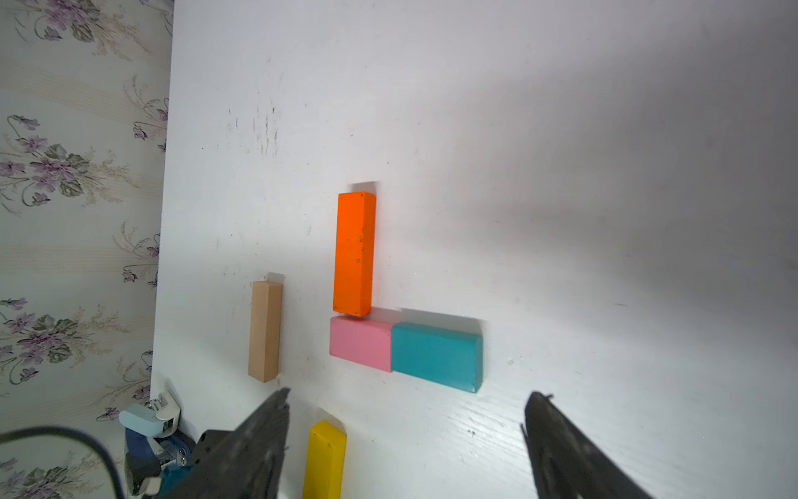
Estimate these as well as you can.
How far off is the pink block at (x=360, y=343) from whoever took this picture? 20 cm
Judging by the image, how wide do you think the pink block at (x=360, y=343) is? 3 cm
